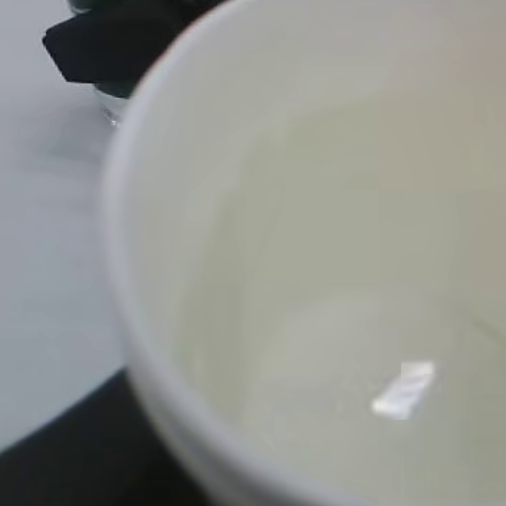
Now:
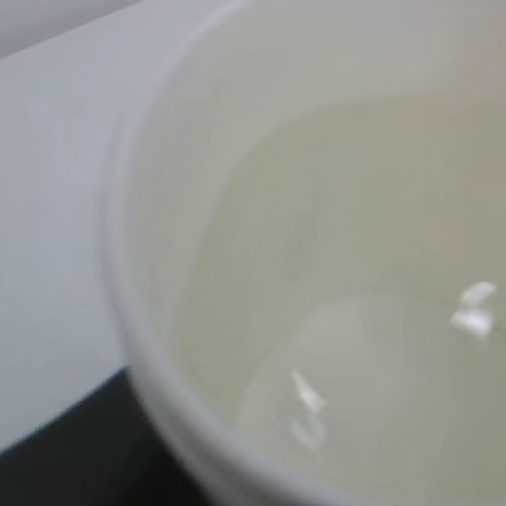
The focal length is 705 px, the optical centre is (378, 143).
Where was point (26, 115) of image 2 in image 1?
out of view
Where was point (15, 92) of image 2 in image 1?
out of view
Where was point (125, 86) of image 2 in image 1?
out of view
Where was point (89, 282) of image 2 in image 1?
out of view
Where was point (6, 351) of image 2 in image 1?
out of view
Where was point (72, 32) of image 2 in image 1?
out of view
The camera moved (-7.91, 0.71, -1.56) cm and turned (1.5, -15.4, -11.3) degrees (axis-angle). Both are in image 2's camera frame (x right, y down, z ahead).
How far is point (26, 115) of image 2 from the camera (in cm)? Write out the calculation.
In image 1: out of view, so can't triangulate
Depth by eye: about 34.6 cm
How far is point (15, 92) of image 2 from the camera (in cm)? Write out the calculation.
In image 1: out of view, so can't triangulate
Depth by eye: about 36.5 cm
